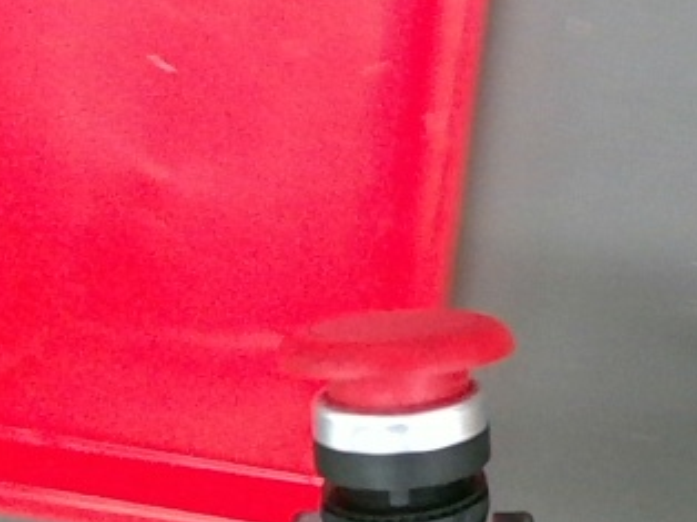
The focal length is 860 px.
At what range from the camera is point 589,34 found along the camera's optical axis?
1.120 ft

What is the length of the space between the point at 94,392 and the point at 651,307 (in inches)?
10.41

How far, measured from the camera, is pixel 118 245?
1.326 feet

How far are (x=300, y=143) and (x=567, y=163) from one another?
11.4 centimetres

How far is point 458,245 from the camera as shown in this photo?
1.233 feet

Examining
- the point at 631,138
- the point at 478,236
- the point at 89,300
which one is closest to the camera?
the point at 631,138

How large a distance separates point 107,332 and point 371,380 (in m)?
0.30

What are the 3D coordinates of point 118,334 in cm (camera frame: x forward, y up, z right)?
(41.8, -3.4, -10.5)

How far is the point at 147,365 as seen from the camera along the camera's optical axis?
42.0cm

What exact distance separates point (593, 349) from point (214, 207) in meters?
0.18

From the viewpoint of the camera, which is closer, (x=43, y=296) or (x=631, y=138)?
(x=631, y=138)

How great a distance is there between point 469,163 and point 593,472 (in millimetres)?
159

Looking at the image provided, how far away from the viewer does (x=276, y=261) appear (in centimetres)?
39.3

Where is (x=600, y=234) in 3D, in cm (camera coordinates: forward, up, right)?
(36.3, 1.1, 10.9)

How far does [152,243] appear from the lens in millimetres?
401

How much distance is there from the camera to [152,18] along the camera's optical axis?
1.220 ft

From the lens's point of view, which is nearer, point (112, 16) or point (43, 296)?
point (112, 16)

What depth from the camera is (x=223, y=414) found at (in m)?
0.42

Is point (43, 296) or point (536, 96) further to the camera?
point (43, 296)

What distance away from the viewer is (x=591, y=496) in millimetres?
399

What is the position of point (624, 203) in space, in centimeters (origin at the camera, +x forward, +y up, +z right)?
(35.7, 2.5, 11.9)

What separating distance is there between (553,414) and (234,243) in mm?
165

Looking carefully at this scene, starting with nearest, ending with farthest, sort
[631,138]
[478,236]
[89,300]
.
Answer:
[631,138] → [478,236] → [89,300]
